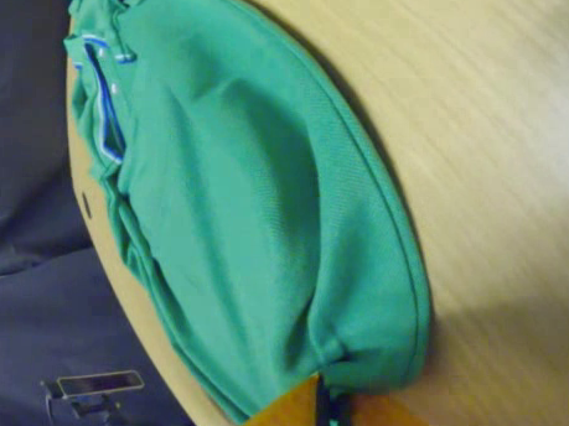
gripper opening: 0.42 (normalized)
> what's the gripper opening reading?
0.42 normalized
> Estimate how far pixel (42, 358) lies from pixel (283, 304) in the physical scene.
109.0 centimetres
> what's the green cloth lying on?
a light wood tabletop
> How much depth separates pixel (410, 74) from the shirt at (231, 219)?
7.4 centimetres
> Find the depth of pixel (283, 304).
13.2 centimetres
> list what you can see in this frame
A green garment with blue trim, a wooden table, orange gripper fingers, dark fabric behind and a small dark device on a mount.
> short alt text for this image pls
Gripper at a green garment on a table
